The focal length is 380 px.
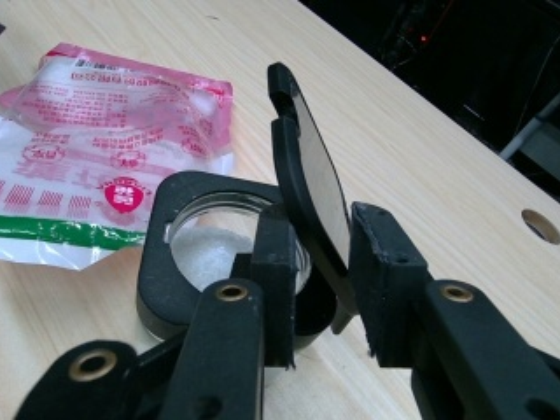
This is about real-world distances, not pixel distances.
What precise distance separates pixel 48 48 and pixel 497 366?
393 mm

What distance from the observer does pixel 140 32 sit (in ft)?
1.31

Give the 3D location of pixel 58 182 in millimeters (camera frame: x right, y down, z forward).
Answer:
(-113, -14, 197)

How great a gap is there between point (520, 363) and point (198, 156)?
0.664 feet

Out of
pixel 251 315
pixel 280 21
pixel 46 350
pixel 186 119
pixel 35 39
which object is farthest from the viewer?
pixel 280 21

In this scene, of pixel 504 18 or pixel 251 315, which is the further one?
pixel 504 18

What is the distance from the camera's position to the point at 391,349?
0.260 ft

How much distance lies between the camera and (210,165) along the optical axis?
0.788 feet

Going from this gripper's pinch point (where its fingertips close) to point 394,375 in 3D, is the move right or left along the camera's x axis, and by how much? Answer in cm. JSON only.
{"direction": "right", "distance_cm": 5.8}

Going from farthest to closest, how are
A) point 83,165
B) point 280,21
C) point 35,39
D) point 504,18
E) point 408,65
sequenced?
point 408,65 > point 504,18 > point 280,21 > point 35,39 > point 83,165

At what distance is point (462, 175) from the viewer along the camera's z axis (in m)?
0.42

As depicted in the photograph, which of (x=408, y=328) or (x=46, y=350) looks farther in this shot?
(x=46, y=350)

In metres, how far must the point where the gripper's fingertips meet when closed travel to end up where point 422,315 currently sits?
0.05

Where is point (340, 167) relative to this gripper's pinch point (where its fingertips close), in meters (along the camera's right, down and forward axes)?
(0.045, -0.046, 0.242)

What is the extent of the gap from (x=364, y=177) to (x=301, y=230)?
273 mm

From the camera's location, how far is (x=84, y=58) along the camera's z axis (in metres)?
0.29

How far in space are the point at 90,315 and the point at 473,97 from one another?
6.184ft

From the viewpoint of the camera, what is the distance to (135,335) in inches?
7.72

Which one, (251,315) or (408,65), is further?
(408,65)

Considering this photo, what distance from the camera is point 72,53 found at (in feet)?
0.97

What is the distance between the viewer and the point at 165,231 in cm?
14.5

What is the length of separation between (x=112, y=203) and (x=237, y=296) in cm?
14.9

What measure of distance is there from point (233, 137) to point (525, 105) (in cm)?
174.1

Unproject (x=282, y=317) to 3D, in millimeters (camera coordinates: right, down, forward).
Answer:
(1, 22, 78)

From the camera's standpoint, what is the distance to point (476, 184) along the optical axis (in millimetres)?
422

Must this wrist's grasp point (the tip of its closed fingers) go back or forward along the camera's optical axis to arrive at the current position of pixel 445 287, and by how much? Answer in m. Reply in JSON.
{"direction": "back", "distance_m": 0.041}

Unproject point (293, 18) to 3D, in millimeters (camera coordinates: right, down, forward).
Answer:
(21, -291, 575)
